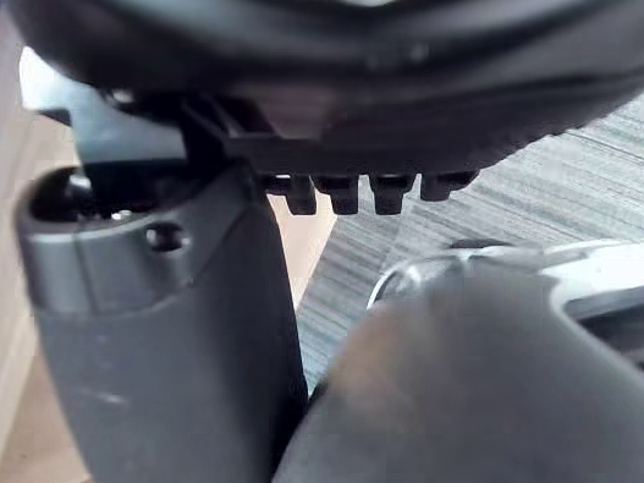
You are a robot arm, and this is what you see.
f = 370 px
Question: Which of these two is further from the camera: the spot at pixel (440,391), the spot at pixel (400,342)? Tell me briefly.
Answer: the spot at pixel (400,342)

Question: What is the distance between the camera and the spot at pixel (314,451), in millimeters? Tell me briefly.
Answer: The camera is 64 millimetres from the spot at pixel (314,451).

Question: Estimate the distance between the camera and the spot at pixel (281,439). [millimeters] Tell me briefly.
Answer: It's about 69 millimetres away.

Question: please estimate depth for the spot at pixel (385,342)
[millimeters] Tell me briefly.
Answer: It's about 93 millimetres away.

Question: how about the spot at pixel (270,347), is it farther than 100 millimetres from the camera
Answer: No.

